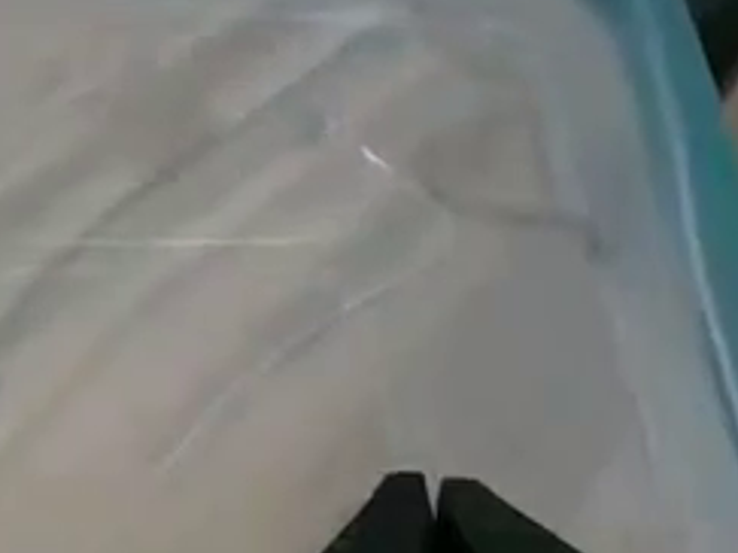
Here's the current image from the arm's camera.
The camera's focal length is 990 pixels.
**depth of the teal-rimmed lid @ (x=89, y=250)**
About 16.1 centimetres

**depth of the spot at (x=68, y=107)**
About 17.0 centimetres

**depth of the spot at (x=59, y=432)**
About 14.6 centimetres

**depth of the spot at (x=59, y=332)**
About 15.3 centimetres

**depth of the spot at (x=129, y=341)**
About 15.5 centimetres

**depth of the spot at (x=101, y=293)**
About 15.8 centimetres

